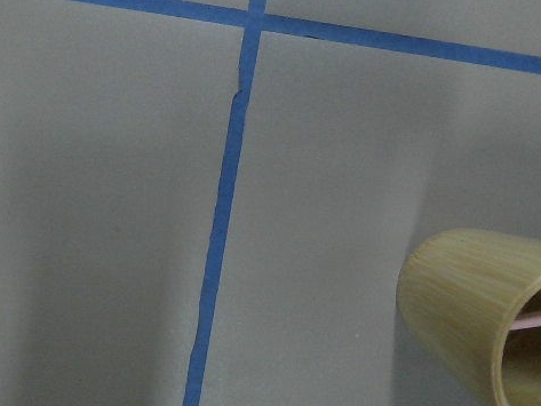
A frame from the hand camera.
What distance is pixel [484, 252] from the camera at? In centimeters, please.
The depth is 25.6 cm.

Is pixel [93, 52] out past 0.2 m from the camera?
Yes.

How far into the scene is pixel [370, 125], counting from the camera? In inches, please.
12.8 in.

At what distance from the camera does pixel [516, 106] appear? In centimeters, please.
Around 32.8 cm.

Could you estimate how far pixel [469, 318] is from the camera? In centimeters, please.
Around 22.8 cm.

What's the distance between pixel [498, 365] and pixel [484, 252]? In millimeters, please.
approx 67 mm

